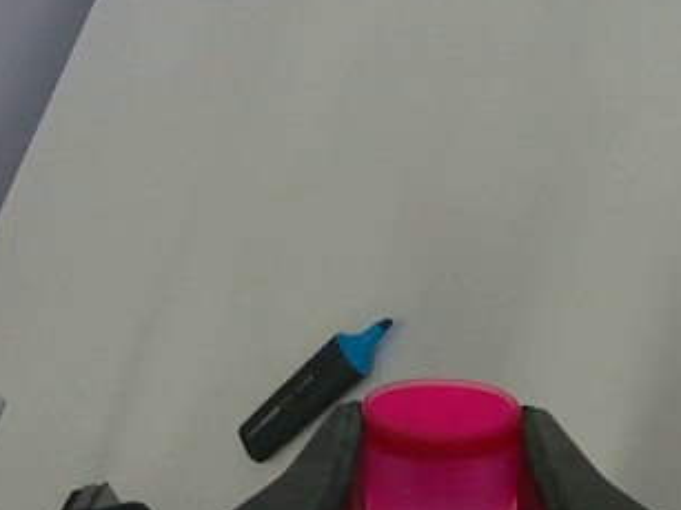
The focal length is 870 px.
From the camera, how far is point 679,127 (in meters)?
0.38

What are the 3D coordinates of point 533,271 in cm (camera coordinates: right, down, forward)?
(8.9, 0.8, 39.6)

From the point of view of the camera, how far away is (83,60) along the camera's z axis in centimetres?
67.4

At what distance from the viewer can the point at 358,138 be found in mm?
490

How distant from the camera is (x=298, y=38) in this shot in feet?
1.80

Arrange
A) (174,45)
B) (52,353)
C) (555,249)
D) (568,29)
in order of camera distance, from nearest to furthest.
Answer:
(555,249) < (568,29) < (52,353) < (174,45)

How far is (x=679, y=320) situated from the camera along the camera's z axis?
348 mm

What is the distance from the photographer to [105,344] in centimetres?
54.3

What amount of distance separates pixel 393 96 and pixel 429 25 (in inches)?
1.80

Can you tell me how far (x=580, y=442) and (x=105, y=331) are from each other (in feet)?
1.02

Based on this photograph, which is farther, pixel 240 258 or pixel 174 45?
pixel 174 45

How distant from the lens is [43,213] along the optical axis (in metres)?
0.63

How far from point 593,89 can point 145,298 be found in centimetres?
28.8

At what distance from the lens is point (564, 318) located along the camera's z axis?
378 millimetres

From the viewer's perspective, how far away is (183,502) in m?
0.46

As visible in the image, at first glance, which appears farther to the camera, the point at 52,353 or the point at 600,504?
the point at 52,353

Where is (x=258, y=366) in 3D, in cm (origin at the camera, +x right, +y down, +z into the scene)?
(-4.2, 6.0, 46.7)

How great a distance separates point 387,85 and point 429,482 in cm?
38.4

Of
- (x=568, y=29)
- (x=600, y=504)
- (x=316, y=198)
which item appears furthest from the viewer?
(x=316, y=198)

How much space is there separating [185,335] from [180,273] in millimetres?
41

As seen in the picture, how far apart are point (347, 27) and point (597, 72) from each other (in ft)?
0.56

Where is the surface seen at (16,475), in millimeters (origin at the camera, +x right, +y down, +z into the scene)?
(-194, 134, 543)
